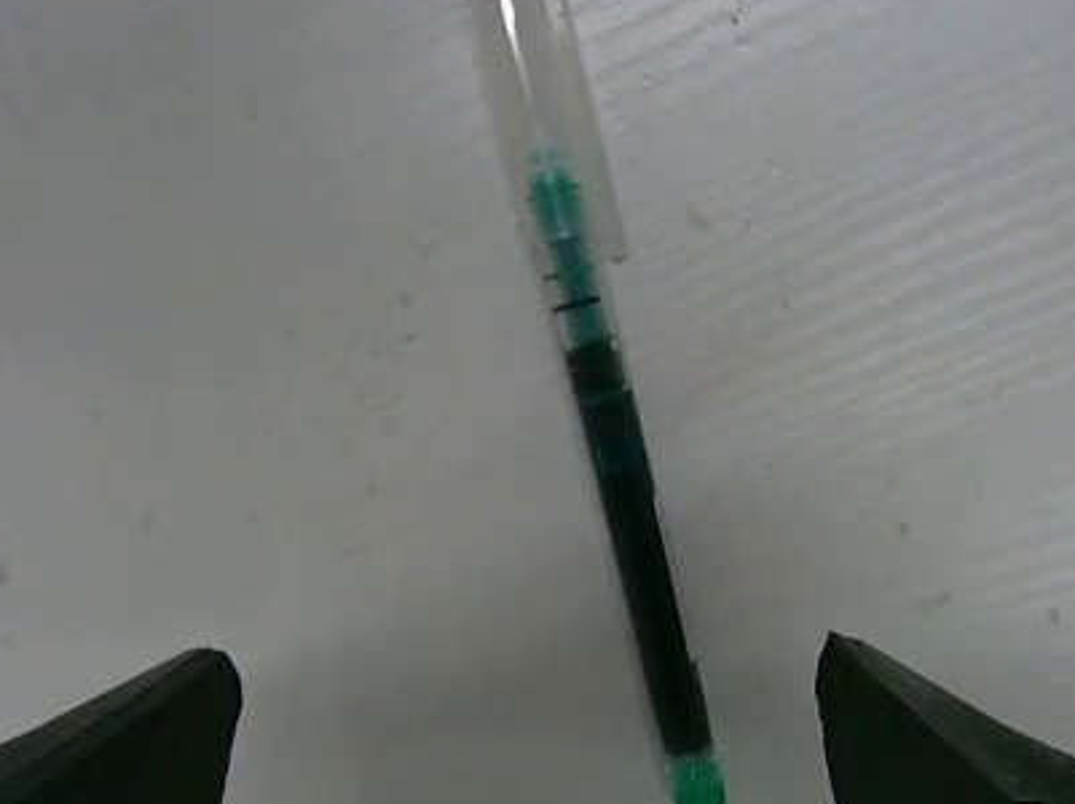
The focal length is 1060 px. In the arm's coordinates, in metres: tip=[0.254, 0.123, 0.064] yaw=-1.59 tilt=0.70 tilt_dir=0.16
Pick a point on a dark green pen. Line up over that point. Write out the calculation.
Dark green pen: at (532, 54)
Where the gripper would land: (569, 592)
Gap right in the image ~ -0.005 m
Gap up in the image ~ 0.090 m
Image right, in the arm's axes = (cos(yaw), sin(yaw)) = (cos(-1.59), sin(-1.59)) = (-0.019, -1.000)
Image up, in the arm's axes = (-sin(yaw), cos(yaw)) = (1.000, -0.019)
Move = gap right * image right + gap up * image up = -0.005 * (-0.019, -1.000) + 0.090 * (1.000, -0.019) = (0.090, 0.003) m
Target = tip + move = (0.254, 0.123) + (0.090, 0.003) = (0.344, 0.126) m
Length of the move = sqrt(0.090**2 + 0.003**2) = 0.090 m
Lined up before the move (within 0.02 m)? 0.090 >= 0.02, so no
